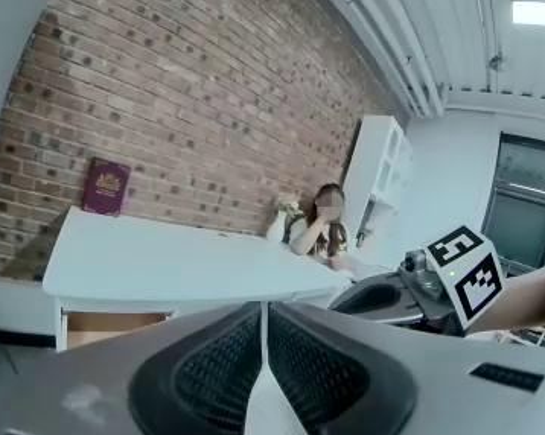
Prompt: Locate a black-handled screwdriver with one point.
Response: black-handled screwdriver not found

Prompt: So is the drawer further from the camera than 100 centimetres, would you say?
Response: no

